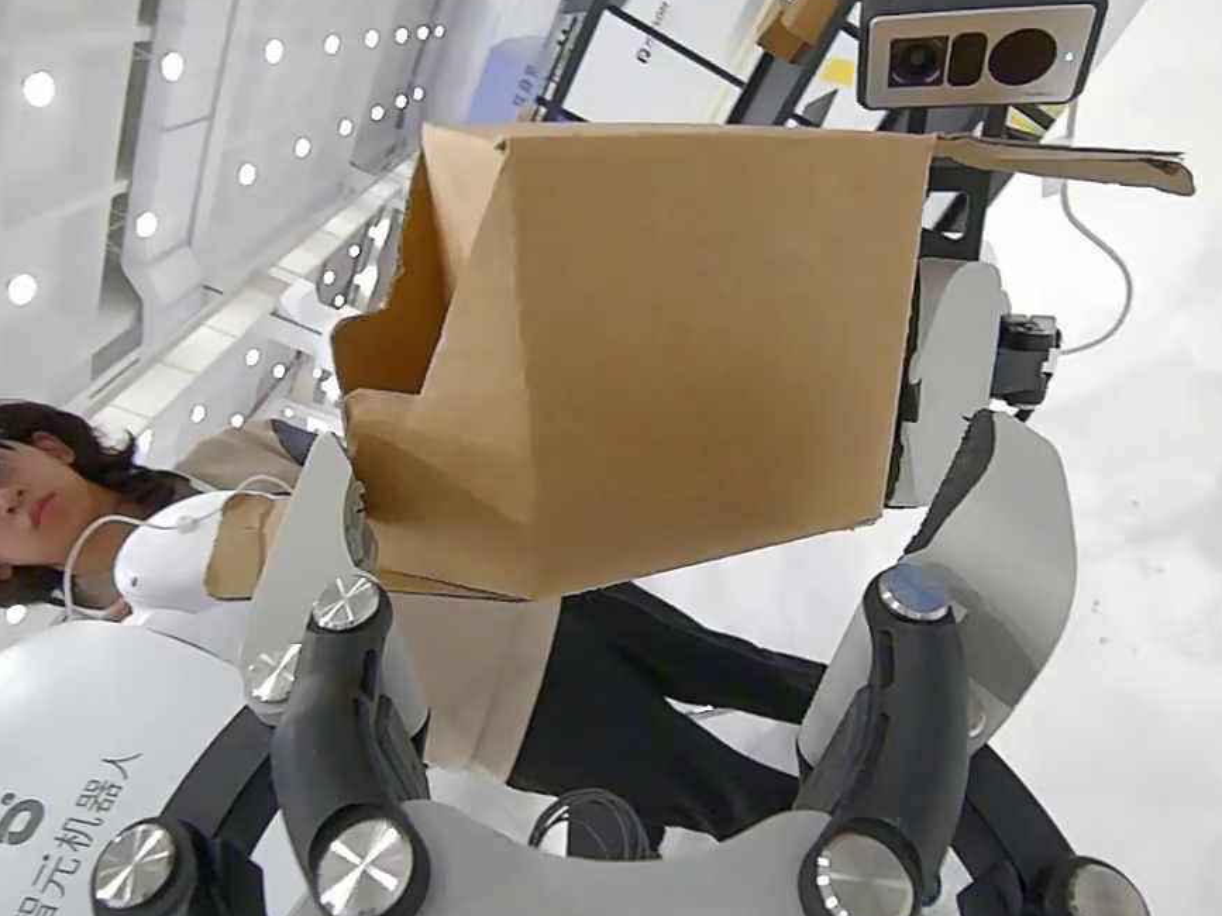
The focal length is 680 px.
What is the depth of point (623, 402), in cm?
12.3
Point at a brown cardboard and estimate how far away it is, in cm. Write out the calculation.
Pixel: (633, 354)
Endpoints: (755, 547), (761, 130)
Span in pixels = sqrt((761 - 755)^2 + (547 - 130)^2) = 417 px
True span: about 8.0 cm
Depth = focal length * true span / span in pixels = 680 * 8.0 / 417 = 13.0 cm
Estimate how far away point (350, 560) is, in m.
0.10
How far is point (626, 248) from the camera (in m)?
0.12
